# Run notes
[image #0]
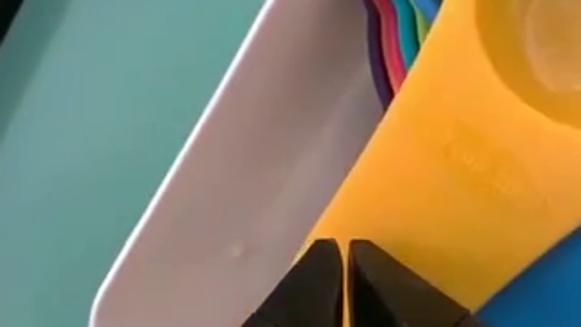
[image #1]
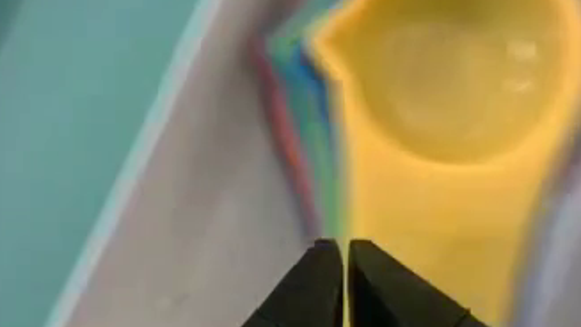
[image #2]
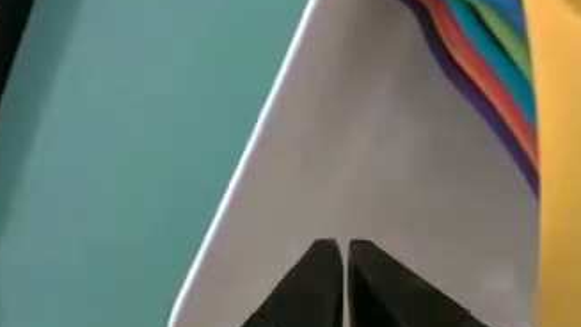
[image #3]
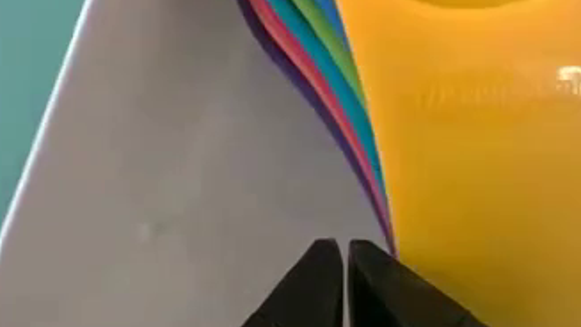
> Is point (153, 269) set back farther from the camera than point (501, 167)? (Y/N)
Y
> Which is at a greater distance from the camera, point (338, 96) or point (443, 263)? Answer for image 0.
Point (338, 96)
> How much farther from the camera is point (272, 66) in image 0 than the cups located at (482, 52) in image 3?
49 millimeters
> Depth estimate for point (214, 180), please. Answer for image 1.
210 millimeters
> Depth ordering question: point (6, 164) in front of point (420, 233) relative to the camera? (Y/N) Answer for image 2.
N
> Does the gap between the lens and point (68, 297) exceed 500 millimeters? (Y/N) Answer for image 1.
N
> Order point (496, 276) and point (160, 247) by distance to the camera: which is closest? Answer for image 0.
Point (496, 276)
